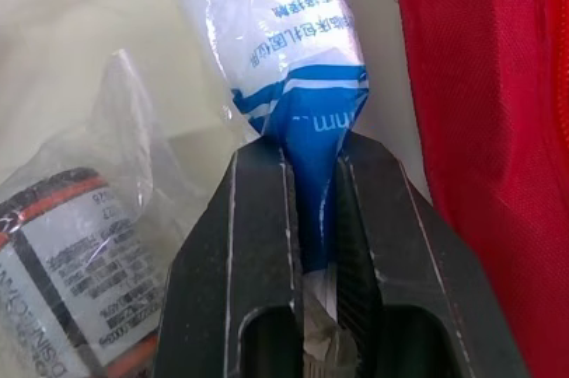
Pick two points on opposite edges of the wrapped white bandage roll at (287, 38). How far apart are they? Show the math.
True size ≈ 2.3 cm
Edges: (220, 72), (349, 9)
Size in the image = √((349 − 220)² + (72 − 9)²) = 144 px
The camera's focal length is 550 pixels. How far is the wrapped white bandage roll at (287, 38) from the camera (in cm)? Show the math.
Depth = focal length × true size / size in the image = 550 × 2.3 / 144 = 8.8 cm
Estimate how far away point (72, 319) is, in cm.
9.3
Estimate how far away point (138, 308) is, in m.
0.094
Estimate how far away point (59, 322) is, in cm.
9.3
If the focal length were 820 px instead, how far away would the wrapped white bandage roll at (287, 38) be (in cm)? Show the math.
Depth = focal length × true size / size in the image = 820 × 2.3 / 144 = 13.1 cm
